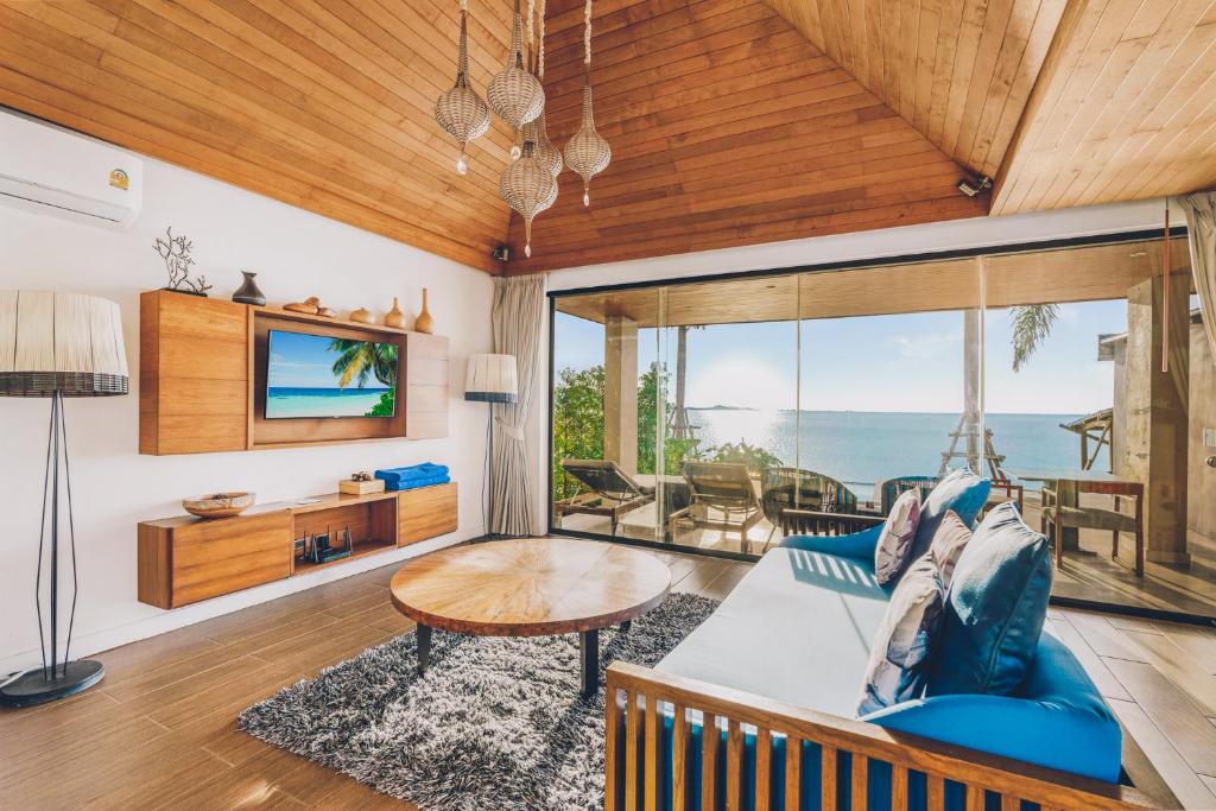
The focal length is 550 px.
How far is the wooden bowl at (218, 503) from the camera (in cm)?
294.3
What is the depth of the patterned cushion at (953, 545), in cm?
190.9
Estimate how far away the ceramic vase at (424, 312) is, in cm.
437.1
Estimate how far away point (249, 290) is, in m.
3.152
